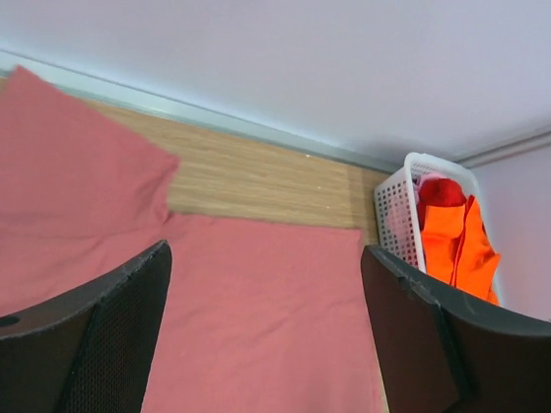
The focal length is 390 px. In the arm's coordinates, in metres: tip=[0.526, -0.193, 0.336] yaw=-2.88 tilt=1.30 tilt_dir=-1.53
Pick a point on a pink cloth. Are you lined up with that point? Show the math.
Pink cloth: pixel (264, 354)
Spot straight below the gripper: (77, 308)
Offset right in the image ≈ 0.234 m
Offset up in the image ≈ -0.048 m
Image right, in the arm's axes = (cos(yaw), sin(yaw)) = (cos(-2.88), sin(-2.88)) = (-0.966, -0.259)
Image up, in the arm's axes = (-sin(yaw), cos(yaw)) = (0.259, -0.966)
Move = offset right × image right + offset up × image up = 0.234 × (-0.966, -0.259) + (-0.048) × (0.259, -0.966) = (-0.238, -0.014) m
Goal = tip + move = (0.526, -0.193) + (-0.238, -0.014) = (0.288, -0.207) m
Length of the move = √((-0.238)² + (-0.014)²) = 0.238 m
Lined up (within 0.02 m)? 0.238 ≥ 0.02, so no
